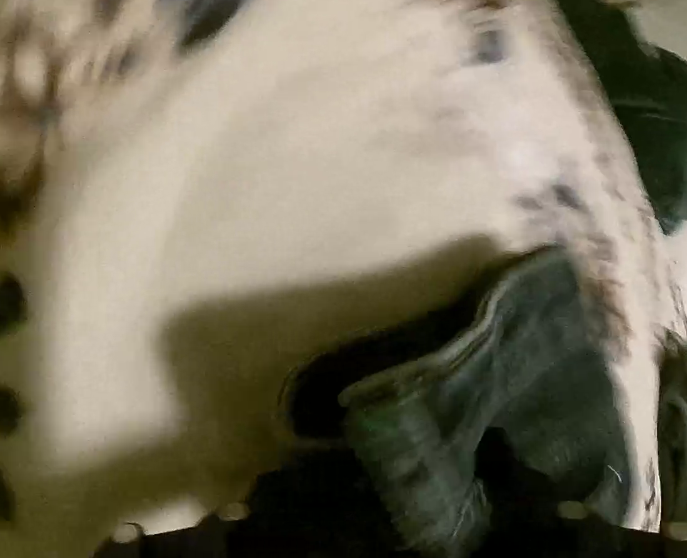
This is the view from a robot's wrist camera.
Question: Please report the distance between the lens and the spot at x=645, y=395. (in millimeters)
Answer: ~306 millimeters

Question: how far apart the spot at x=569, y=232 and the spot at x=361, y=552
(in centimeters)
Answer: ~24.0 centimeters

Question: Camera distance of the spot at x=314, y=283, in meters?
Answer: ~0.122 meters

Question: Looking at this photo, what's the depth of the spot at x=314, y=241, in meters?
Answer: ~0.125 meters

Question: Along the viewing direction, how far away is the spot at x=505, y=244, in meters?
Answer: ~0.182 meters

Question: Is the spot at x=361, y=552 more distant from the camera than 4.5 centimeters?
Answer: yep

